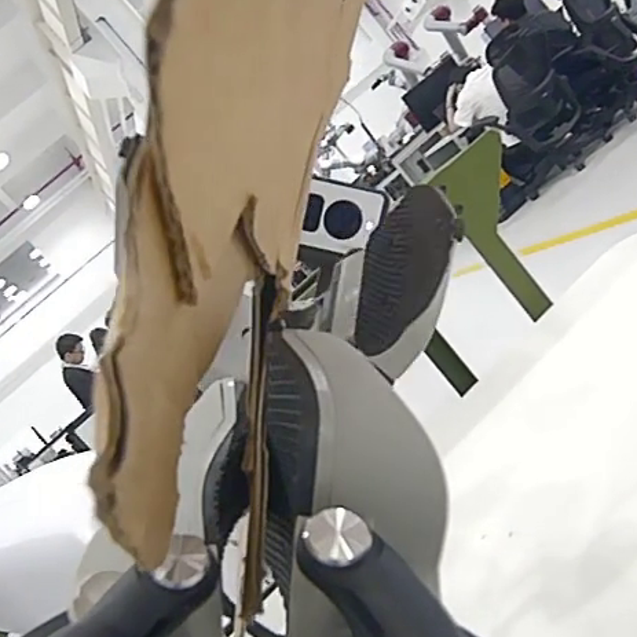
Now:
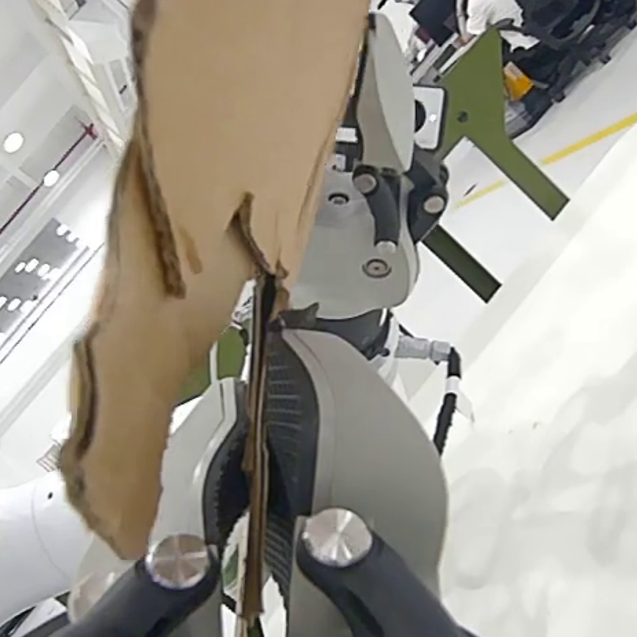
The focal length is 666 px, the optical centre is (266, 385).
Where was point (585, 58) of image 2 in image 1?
[561, 163]
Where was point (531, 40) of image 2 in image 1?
[513, 139]
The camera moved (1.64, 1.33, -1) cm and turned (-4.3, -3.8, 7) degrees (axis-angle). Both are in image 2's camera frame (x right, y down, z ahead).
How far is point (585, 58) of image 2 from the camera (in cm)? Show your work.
In image 1: (561, 163)
Lens distortion: too large to triangulate
Depth ~ 404.9 cm
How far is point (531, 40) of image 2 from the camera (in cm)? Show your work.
In image 1: (513, 139)
Lens distortion: too large to triangulate
Depth ~ 411.9 cm
